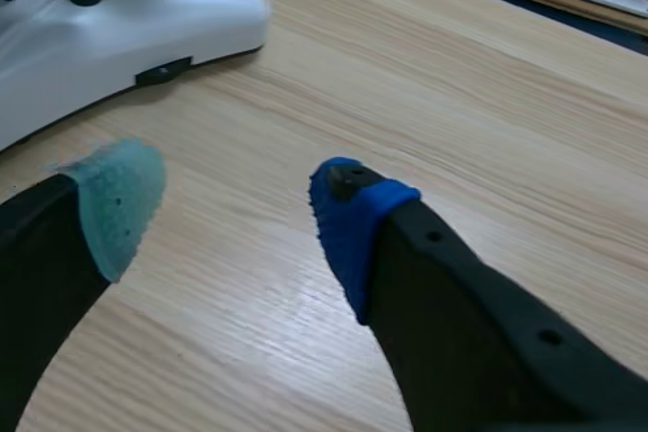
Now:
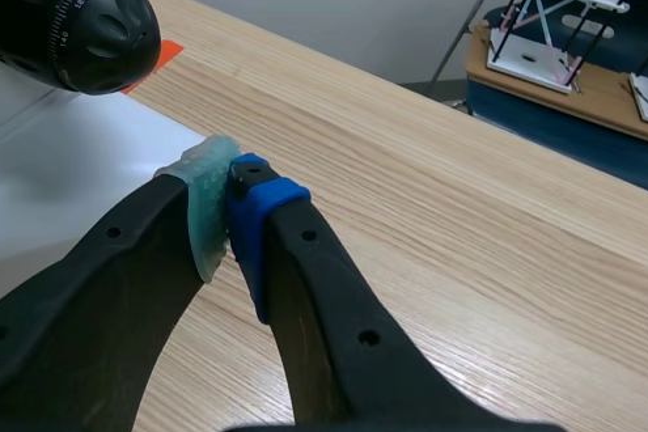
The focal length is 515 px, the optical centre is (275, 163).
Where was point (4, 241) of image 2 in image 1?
[108, 44]
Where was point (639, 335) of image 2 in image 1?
[548, 114]
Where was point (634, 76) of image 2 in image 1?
out of view
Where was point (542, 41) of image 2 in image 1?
out of view
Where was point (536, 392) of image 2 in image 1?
[476, 147]
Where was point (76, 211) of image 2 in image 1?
[151, 26]
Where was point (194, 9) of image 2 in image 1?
out of view
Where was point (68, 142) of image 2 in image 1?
out of view
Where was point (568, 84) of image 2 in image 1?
out of view
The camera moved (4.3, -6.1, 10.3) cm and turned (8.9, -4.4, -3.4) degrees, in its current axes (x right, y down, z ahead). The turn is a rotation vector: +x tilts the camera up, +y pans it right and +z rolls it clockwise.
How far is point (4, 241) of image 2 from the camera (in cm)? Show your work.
In image 1: (108, 44)
Lens distortion: small
Without the rotation = (108, 44) rotated by (-8.9, 4.4, 3.4) degrees = (159, 120)
Parallax in x = 159 − 4 = 155 px
Pixels from centre = 159 − 275 = -116 px
Depth = (focal length × move right − pixels from centre × move ahead) / parallax = (515 × 4.3 − (-116) × 10.3) / 155 = (2214.5 − (-1194.8)) / 155 = 3409.3 / 155 = 22.0 cm
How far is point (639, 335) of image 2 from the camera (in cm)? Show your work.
In image 1: (548, 114)
Lens distortion: too large to triangulate
Estimated depth ≈ 28.7 cm
